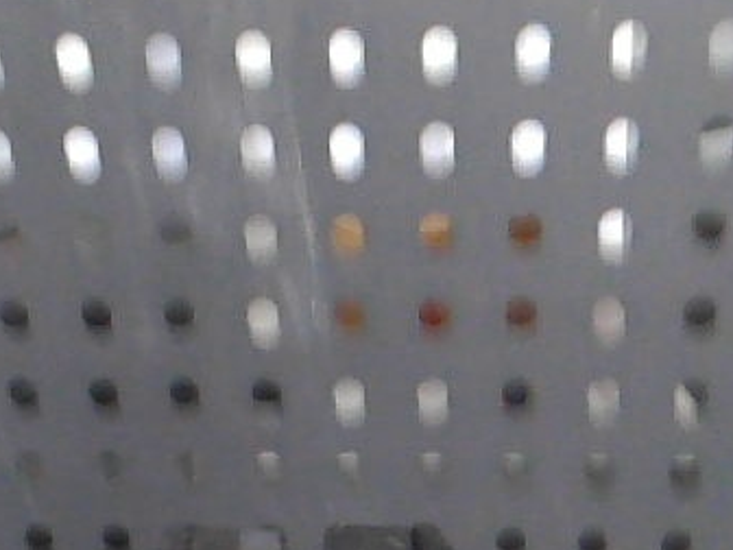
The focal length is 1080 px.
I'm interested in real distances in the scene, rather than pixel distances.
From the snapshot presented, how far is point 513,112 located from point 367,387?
57 mm

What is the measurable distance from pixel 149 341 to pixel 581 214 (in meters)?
0.082

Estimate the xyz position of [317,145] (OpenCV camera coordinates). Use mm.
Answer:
(-9, -23, 190)

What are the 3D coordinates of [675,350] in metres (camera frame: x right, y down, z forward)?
(0.056, 0.014, 0.200)

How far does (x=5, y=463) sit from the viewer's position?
0.208 meters

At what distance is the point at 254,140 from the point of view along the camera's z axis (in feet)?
0.622

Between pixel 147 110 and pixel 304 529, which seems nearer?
pixel 147 110

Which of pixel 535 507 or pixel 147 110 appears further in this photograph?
pixel 535 507

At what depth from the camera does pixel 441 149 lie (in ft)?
0.622

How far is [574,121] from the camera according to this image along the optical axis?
18.8 cm

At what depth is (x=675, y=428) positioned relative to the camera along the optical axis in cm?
20.5

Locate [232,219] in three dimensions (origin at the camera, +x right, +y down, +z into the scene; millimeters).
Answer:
(-24, -10, 194)

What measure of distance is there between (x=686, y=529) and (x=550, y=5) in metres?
0.103

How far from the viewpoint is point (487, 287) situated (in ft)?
0.645

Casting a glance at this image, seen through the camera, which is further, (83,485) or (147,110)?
(83,485)

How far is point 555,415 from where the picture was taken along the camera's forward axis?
204mm

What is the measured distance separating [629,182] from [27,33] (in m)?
0.107

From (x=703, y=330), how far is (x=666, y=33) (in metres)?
0.053

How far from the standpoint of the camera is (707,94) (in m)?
0.187

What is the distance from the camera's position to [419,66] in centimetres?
18.6

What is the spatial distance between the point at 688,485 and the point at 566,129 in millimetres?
73
